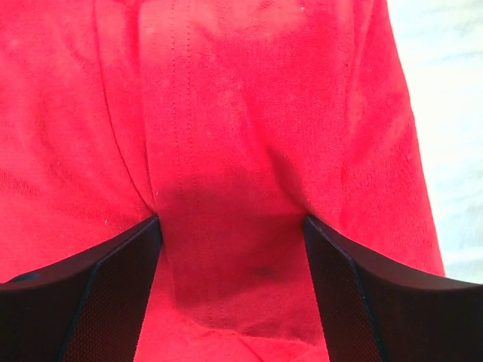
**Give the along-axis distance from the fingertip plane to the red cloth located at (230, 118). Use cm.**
Close to 2.3 centimeters.

